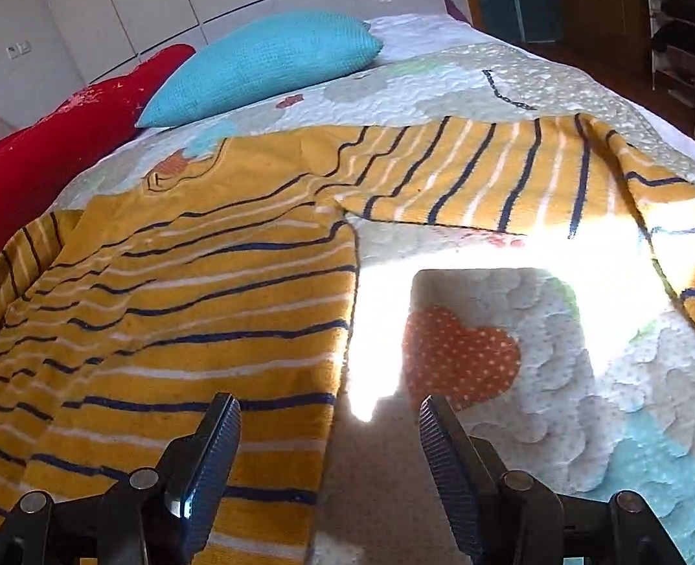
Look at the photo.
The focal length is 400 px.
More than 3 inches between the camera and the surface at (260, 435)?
yes

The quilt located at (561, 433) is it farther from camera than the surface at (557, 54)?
no

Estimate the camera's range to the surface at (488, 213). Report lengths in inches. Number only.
8.6

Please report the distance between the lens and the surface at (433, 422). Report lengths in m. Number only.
0.101

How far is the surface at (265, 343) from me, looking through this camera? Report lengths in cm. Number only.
19.9

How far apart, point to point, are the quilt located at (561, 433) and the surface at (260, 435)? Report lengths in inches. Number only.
4.9

